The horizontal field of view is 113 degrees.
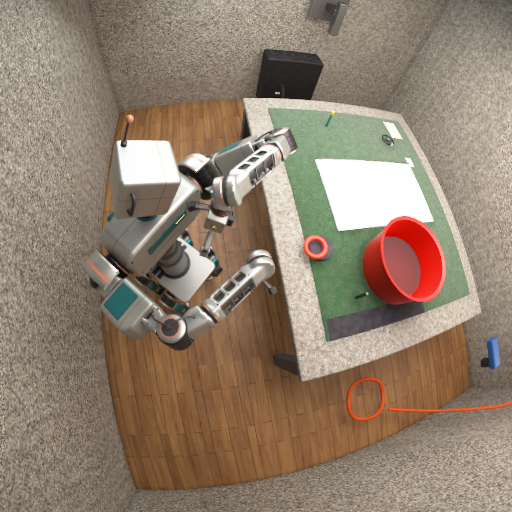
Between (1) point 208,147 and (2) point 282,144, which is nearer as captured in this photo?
(2) point 282,144

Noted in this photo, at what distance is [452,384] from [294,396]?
188.4 cm

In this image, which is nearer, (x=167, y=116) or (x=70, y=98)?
(x=70, y=98)

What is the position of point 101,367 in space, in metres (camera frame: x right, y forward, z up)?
(-1.204, 1.639, -0.869)

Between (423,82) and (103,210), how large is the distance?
3.904 meters

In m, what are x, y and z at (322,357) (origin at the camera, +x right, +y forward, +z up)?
(0.344, 1.240, -0.525)

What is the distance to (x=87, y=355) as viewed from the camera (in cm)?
147.0

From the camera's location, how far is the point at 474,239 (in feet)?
6.771

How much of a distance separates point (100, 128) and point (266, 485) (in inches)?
138.27

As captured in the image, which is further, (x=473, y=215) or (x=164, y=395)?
(x=473, y=215)

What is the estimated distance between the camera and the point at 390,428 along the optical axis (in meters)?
1.829

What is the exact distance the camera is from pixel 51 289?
46.61 inches

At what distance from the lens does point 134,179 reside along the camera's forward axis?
574 millimetres

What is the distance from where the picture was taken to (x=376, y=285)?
1301 millimetres

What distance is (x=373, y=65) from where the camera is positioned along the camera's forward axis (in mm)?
2395

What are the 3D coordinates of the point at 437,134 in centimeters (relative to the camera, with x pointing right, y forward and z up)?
(213.5, 228.4, 142.9)

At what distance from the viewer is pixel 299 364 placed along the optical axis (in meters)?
1.217

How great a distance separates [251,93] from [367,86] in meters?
1.586

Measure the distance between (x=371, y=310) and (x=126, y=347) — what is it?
1.805 m

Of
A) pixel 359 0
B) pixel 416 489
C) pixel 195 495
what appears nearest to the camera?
pixel 416 489

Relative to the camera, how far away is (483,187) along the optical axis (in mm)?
1840

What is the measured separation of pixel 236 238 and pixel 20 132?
181.8 cm

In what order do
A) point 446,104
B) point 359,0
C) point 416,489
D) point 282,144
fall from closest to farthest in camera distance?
point 282,144
point 416,489
point 359,0
point 446,104
